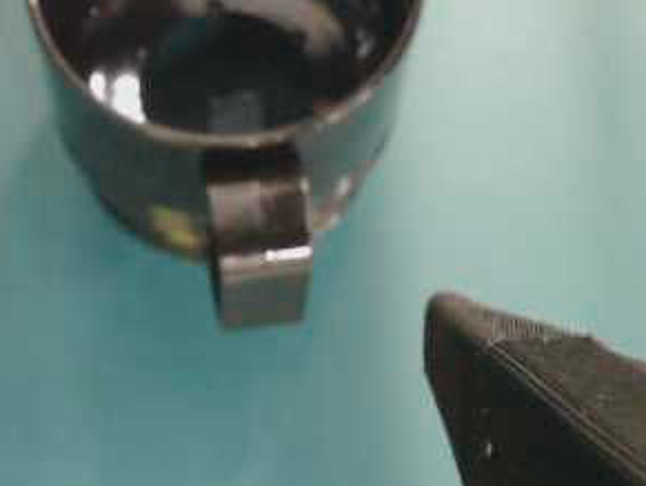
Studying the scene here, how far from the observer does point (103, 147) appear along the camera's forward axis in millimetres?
249

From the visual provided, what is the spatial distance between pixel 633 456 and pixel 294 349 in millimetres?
177

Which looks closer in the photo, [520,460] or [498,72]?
[520,460]

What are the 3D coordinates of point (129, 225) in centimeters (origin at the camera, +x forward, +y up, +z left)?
(28.2, 0.4, 3.9)

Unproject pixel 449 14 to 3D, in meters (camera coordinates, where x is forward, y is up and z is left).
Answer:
(0.316, 0.051, -0.028)

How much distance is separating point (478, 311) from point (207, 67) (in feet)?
0.50

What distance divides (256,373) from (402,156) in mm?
57

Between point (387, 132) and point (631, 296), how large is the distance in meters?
0.06

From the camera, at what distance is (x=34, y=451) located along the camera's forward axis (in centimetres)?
27.3

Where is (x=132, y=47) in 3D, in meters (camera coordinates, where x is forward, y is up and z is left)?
(0.290, 0.040, 0.039)

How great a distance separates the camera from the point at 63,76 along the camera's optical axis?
236 mm

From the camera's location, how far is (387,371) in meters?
0.28

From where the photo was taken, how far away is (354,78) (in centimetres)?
29.0

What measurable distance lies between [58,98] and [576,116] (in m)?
0.12

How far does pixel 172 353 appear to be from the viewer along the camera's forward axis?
28.2 cm

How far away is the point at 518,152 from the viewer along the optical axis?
303 mm

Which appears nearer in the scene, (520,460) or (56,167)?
(520,460)

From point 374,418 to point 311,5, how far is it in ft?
0.28

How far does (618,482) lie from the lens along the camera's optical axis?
0.367ft

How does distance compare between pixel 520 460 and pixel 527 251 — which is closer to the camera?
pixel 520 460

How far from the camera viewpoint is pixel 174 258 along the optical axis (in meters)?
0.29
